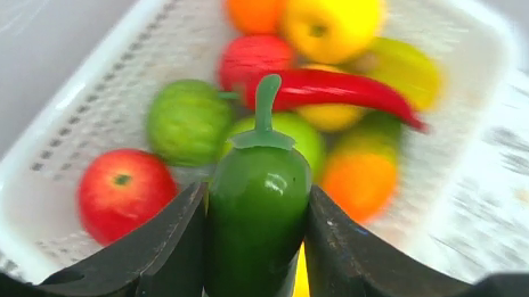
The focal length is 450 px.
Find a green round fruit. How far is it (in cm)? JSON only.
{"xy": [188, 118], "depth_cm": 34.5}
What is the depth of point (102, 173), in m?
0.33
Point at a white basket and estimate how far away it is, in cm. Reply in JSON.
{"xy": [172, 34], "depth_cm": 37.8}
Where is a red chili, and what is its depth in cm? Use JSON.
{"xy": [304, 85], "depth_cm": 33.3}
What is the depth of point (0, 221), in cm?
29.3
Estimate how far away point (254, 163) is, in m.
0.12
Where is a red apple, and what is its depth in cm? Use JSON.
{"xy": [124, 188], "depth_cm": 32.5}
